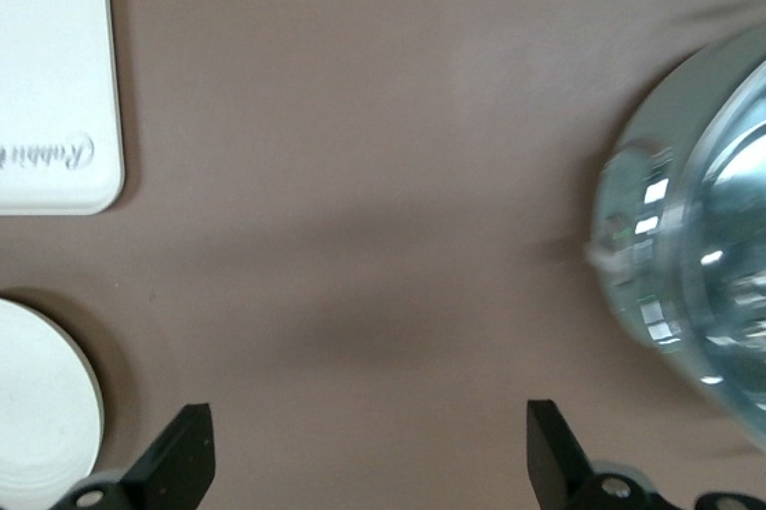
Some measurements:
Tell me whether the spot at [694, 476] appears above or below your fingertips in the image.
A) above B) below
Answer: B)
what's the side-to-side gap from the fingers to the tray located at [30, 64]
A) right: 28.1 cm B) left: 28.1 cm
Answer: B)
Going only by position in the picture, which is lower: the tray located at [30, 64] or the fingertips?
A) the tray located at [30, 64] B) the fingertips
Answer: B)
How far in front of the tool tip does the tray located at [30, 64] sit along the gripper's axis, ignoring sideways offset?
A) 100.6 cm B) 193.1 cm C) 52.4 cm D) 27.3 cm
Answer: D)
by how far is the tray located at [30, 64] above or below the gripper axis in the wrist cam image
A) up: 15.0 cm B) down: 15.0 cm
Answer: A)
